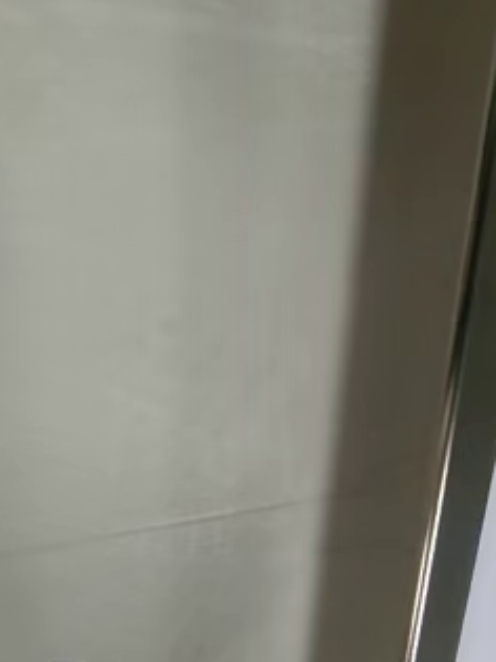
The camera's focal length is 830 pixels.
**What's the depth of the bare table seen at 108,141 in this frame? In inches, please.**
5.2 inches.

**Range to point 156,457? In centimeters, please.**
16.1 centimeters.

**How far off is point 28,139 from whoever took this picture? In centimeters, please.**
12.9 centimeters.

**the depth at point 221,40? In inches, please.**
5.2 inches.

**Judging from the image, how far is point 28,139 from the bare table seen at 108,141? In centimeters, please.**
1.2 centimeters.

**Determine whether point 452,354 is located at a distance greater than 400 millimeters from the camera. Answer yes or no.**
No.

